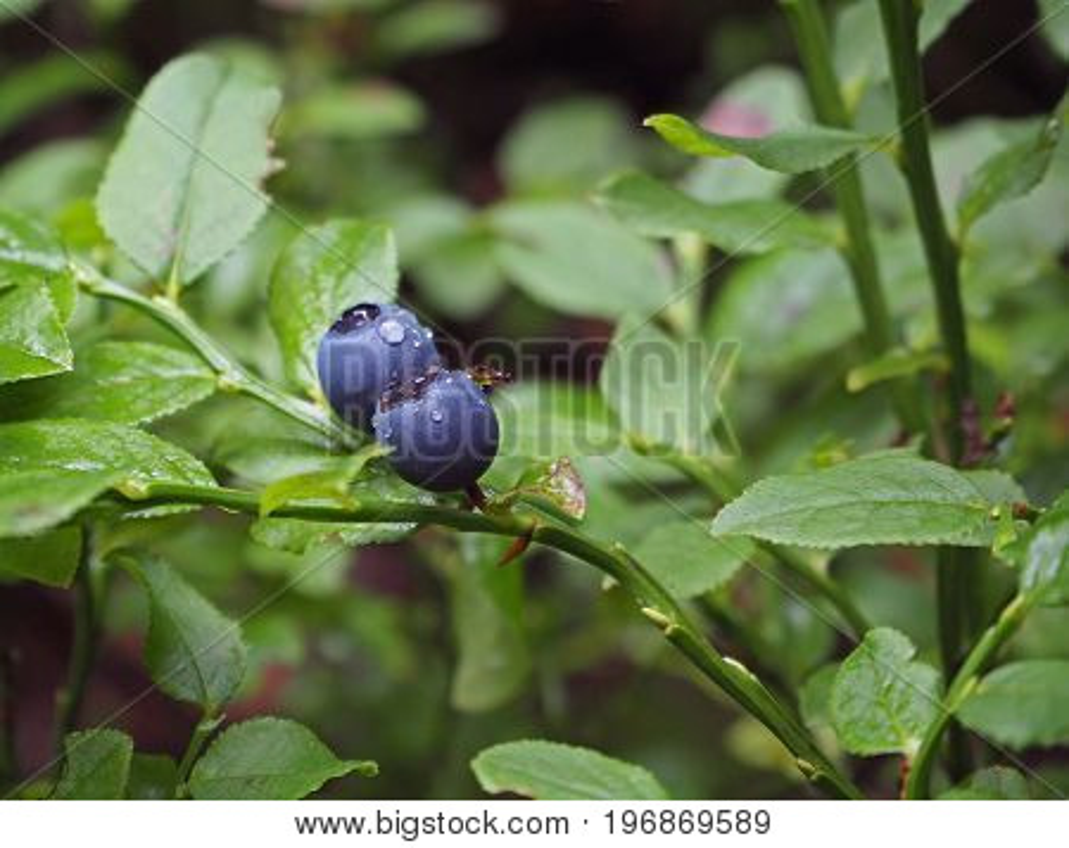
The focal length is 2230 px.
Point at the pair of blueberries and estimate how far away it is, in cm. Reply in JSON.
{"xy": [407, 397], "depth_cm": 12.1}
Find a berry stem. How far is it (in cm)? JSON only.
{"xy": [587, 554], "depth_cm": 12.4}
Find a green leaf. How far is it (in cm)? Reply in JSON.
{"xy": [863, 507], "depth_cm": 12.2}
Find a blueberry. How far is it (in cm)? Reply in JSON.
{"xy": [438, 431], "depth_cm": 11.8}
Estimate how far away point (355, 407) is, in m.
0.127
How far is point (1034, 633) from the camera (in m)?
0.162
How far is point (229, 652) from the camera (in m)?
0.136
